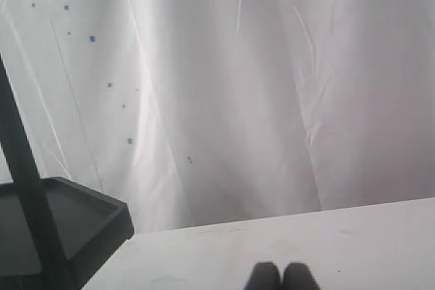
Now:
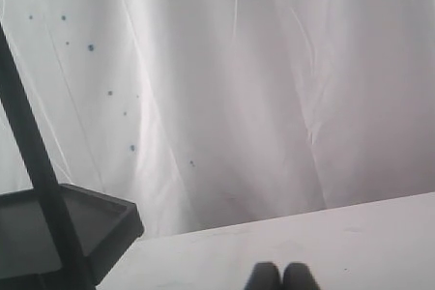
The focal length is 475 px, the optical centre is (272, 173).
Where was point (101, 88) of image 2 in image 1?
[100, 80]
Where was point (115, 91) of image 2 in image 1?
[115, 83]
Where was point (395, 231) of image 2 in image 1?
[390, 235]
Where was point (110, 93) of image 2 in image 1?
[110, 85]
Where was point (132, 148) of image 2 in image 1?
[130, 141]
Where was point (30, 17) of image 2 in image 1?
[33, 5]
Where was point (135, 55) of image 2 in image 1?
[137, 48]
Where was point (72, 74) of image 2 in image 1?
[72, 65]
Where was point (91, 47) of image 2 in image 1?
[92, 39]
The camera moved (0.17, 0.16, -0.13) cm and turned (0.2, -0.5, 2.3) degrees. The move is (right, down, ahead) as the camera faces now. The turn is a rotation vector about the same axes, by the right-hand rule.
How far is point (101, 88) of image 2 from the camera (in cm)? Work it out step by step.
Match in image 1: (100, 80)
Lens distortion: small
With the camera's turn undone = (100, 80) rotated by (-0.2, 0.5, -2.3) degrees = (101, 89)
Disparity in y = 89 - 88 = 1 px, too small to triangulate
Estimated depth ≈ 83.5 cm
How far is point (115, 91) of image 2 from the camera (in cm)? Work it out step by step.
Match in image 1: (115, 83)
Lens distortion: small
With the camera's turn undone = (115, 83) rotated by (-0.2, 0.5, -2.3) degrees = (116, 91)
Disparity in x = 116 - 115 = 1 px, too small to triangulate
Estimated depth ≈ 83.2 cm
